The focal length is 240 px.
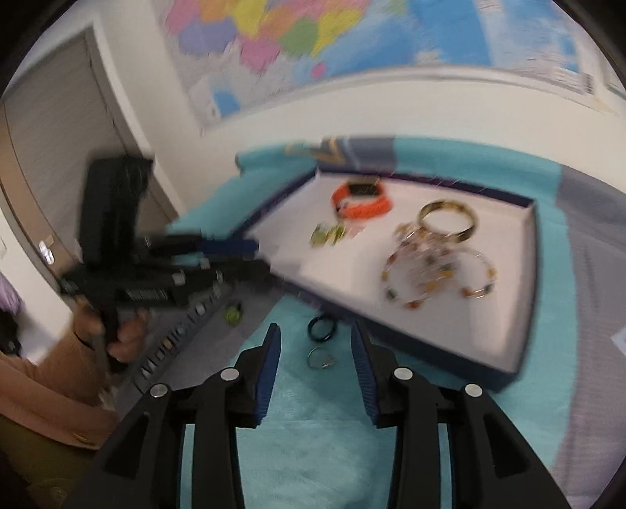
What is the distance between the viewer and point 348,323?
16.8cm

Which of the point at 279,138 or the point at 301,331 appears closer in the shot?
the point at 301,331

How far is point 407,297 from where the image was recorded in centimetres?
17.0

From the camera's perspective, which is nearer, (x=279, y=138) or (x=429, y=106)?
(x=429, y=106)

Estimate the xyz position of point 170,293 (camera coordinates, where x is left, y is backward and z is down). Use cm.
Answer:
(8.6, -12.3, 1.4)

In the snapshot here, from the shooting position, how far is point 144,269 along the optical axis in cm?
12.9

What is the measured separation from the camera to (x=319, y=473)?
0.343 ft

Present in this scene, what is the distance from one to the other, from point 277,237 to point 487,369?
24.8 centimetres

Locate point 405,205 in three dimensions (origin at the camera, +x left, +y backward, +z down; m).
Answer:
(-0.099, -0.247, -0.072)

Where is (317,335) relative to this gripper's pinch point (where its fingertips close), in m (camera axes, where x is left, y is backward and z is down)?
(0.000, -0.046, 0.013)

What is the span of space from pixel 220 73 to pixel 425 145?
504 millimetres

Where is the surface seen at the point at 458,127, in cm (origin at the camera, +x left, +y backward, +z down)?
(-19.6, -24.4, -19.5)

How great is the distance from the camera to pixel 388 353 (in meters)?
0.09

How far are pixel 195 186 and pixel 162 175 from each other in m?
0.43

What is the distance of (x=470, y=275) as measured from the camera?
16.3cm

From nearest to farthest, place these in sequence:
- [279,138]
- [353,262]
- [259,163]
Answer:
[353,262]
[279,138]
[259,163]

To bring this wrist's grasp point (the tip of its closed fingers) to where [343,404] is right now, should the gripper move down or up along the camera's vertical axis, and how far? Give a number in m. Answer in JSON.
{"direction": "down", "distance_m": 0.048}

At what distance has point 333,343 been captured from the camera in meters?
0.17

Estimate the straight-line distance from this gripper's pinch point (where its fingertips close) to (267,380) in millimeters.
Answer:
49

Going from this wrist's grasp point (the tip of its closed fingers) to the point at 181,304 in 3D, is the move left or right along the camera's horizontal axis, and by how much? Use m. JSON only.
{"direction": "left", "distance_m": 0.082}

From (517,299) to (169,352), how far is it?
0.32 metres

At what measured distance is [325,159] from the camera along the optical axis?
16.21 inches

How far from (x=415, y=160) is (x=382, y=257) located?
0.20 meters

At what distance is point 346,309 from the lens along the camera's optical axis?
0.15 m

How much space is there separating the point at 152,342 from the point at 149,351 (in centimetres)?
1.3

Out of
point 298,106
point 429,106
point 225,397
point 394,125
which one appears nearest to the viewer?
point 225,397

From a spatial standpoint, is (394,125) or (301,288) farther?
(394,125)
